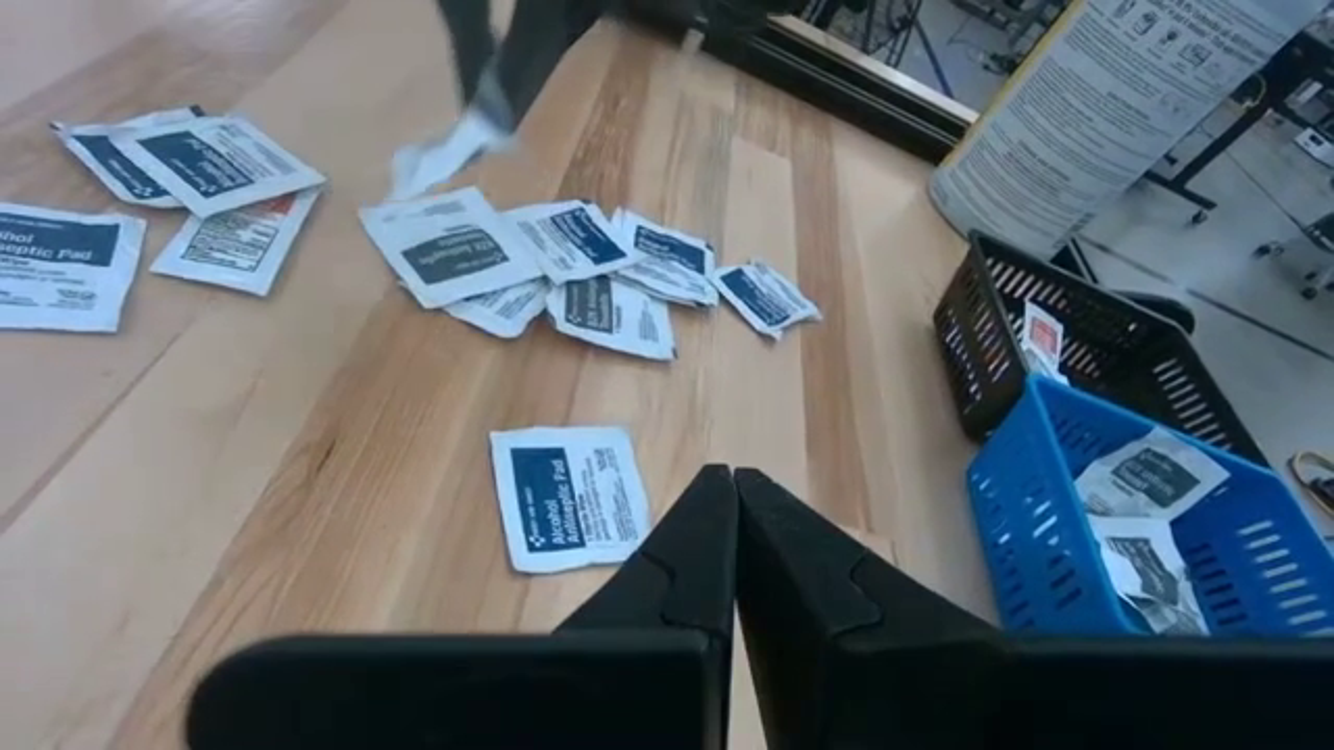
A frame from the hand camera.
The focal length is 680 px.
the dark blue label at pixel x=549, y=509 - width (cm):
2
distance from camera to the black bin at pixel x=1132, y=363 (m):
0.40
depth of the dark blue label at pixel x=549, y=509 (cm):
22
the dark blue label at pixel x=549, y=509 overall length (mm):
35
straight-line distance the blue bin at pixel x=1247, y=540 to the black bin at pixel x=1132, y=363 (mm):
124
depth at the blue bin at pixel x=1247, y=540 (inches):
12
